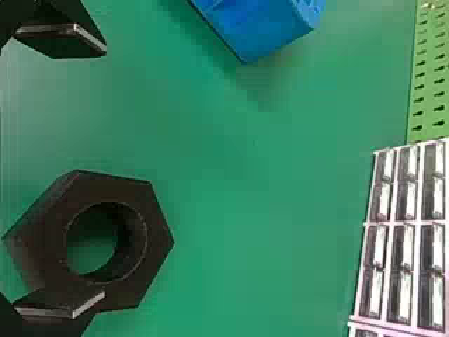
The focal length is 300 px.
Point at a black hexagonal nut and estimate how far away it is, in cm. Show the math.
Position in the image: (84, 191)
Opposite edges: (23, 214), (163, 259)
Apparent size = √((163 - 23)² + (259 - 214)²) = 147 px
Actual size ≈ 9.3 cm
Distance from the camera = focal length × actual size / apparent size = 300 × 9.3 / 147 = 19.0 cm
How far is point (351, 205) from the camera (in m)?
0.53
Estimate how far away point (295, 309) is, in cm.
38.8
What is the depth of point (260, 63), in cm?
39.8
